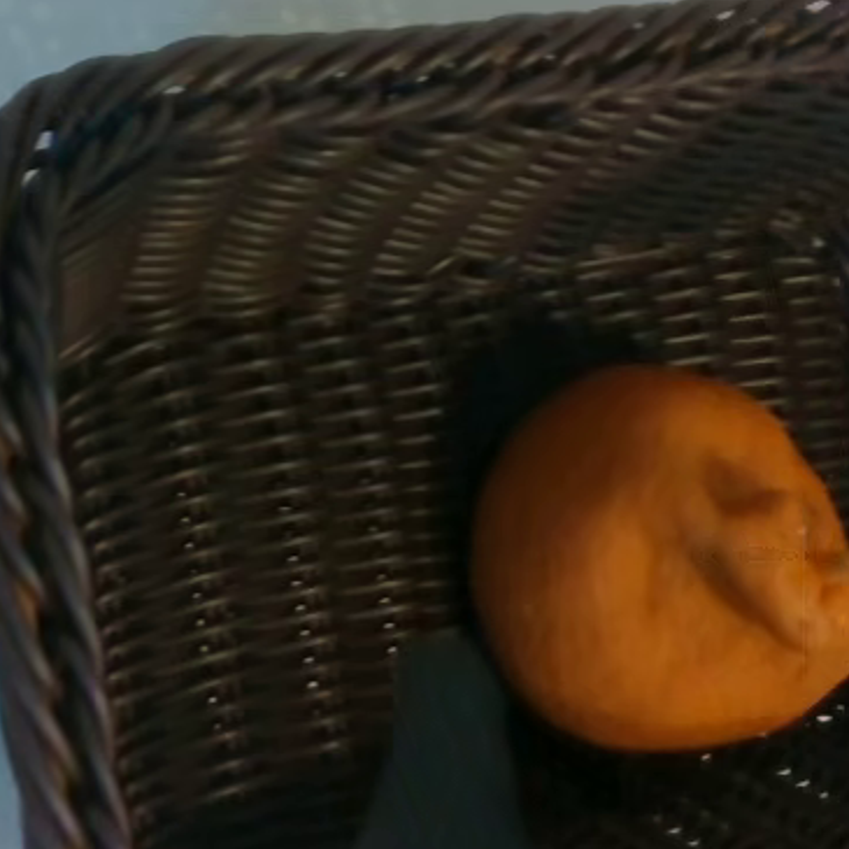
is the orange over 39 millimeters wide
Return a boolean. -> True
How far back from the lens is the orange? Tell me briefly. -> Around 204 millimeters.
What depth does the camera see the basket at? Tell me briefly. -> Close to 203 millimeters.
how far away is the basket near <236, 261> from the orange near <671, 598>
Tell me briefly. -> ~93 millimeters
